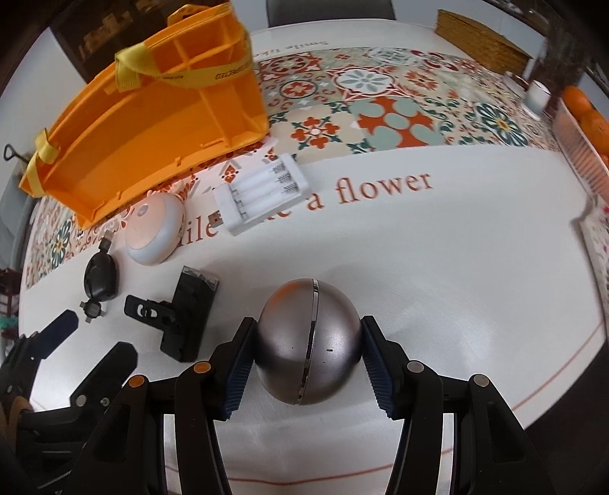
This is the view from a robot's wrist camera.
the spot at pixel (x=176, y=278) camera distance: 7.2 inches
estimated depth of the spot at pixel (x=364, y=216): 7.1 inches
the spot at pixel (x=372, y=205) z distance from camera: 7.2 inches
farther from lens, the spot at pixel (x=204, y=233) or the spot at pixel (x=237, y=374): the spot at pixel (x=204, y=233)
point-to-point distance the spot at pixel (x=237, y=374)–the spot at pixel (x=204, y=233): 5.8 inches
d(the spot at pixel (x=186, y=182), the spot at pixel (x=176, y=278)): 4.2 inches
viewer distance to the spot at pixel (x=247, y=192): 7.4 inches
